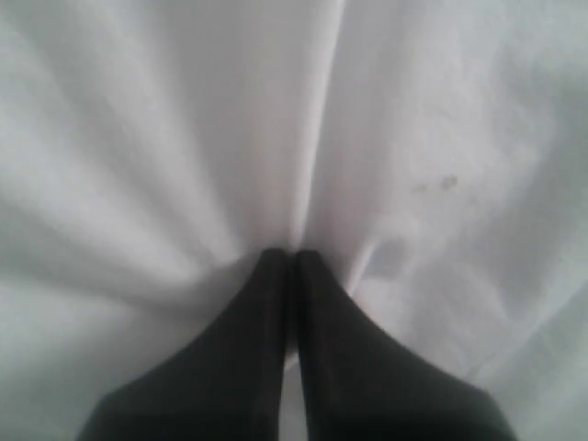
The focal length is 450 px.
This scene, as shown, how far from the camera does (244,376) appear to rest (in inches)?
2.54

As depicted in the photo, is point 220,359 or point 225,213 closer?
point 220,359

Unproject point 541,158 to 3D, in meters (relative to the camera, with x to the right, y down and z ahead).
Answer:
(0.071, -0.012, 0.130)

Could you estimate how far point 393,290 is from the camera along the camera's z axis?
136mm

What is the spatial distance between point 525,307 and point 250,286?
0.096 metres

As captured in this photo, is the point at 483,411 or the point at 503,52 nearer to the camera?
the point at 483,411

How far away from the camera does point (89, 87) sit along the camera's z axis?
10.7 cm

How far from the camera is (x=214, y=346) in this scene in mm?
75

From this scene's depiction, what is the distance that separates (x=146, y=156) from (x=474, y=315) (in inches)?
4.31

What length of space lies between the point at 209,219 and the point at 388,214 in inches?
1.95

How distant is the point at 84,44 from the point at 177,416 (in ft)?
0.283

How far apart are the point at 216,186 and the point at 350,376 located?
6.7 cm

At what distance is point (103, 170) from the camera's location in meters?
0.113

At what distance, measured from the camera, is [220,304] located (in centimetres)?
12.9

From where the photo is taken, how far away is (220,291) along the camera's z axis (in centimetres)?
12.8

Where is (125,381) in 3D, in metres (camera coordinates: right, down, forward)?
(-0.047, 0.052, 0.130)

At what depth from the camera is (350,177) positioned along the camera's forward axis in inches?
4.87

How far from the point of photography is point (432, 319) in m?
0.141

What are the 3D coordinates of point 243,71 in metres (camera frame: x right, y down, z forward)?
(-0.012, -0.031, 0.111)

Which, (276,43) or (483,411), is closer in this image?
(483,411)
